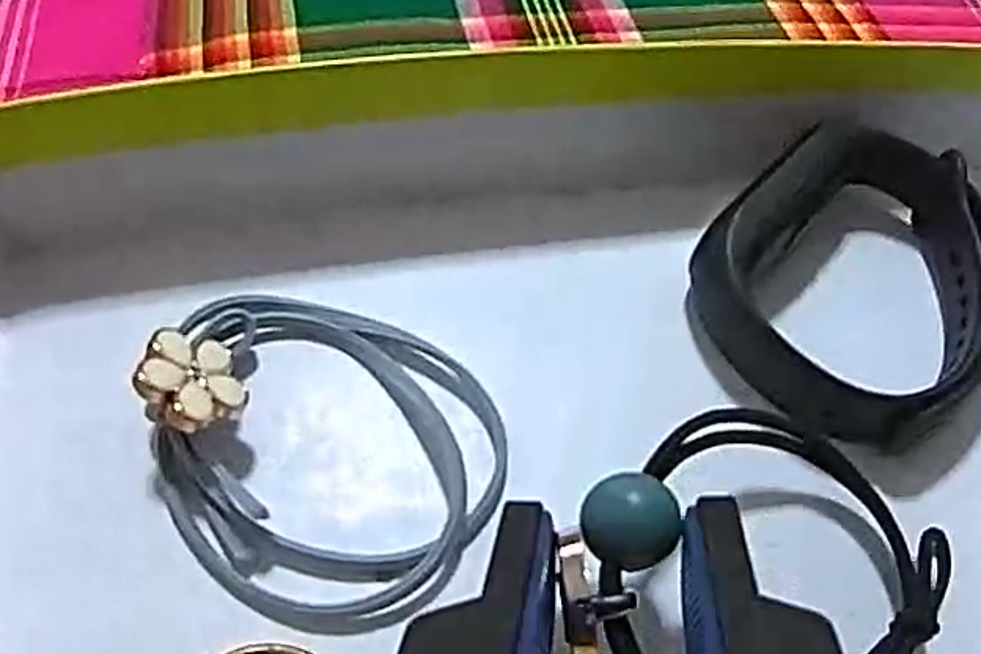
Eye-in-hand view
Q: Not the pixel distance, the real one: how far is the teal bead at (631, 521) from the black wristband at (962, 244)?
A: About 0.090 m, straight-line.
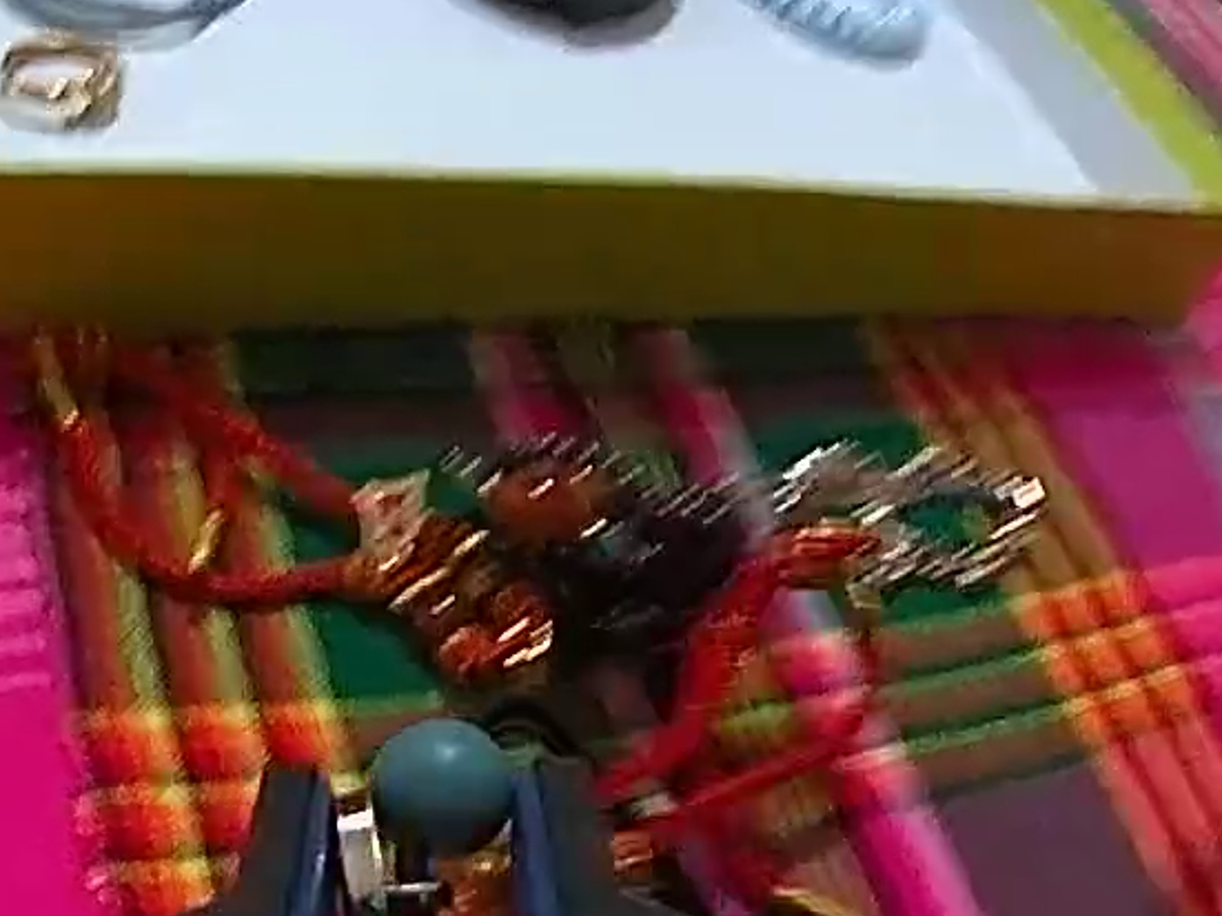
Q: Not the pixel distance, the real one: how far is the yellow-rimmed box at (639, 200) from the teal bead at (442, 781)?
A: About 0.102 m, straight-line.
